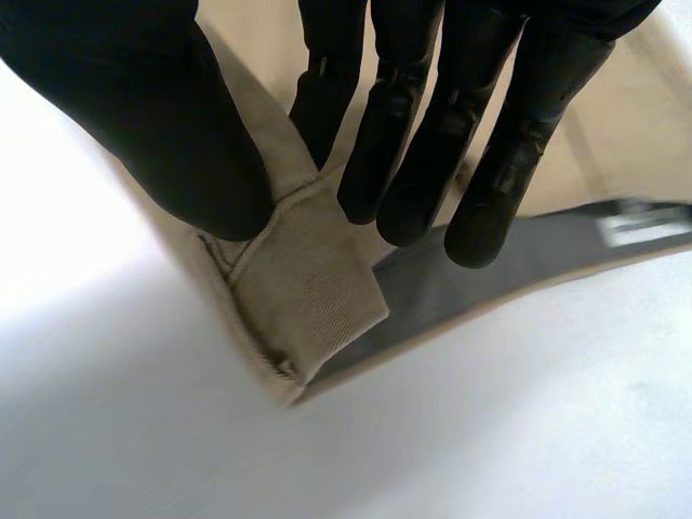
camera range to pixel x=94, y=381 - 150 millimetres
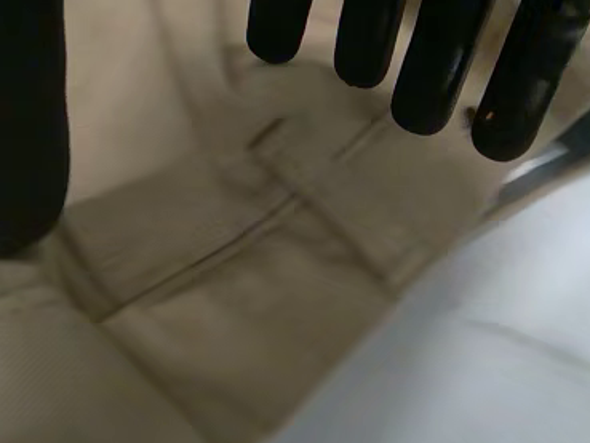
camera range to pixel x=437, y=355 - 167 millimetres
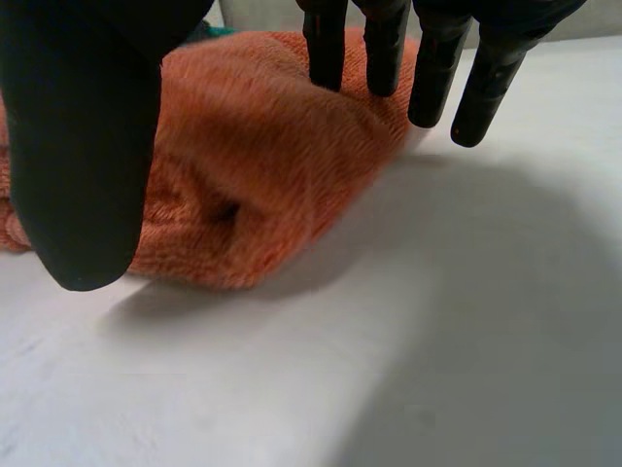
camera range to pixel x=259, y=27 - 809 millimetres
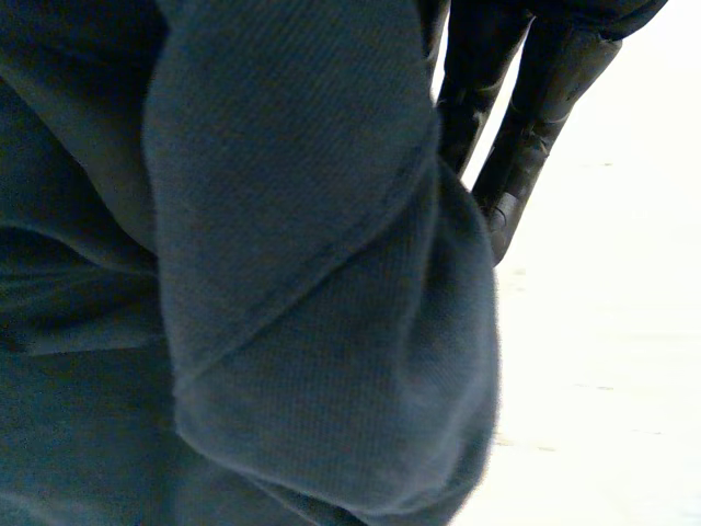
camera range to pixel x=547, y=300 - 459 millimetres
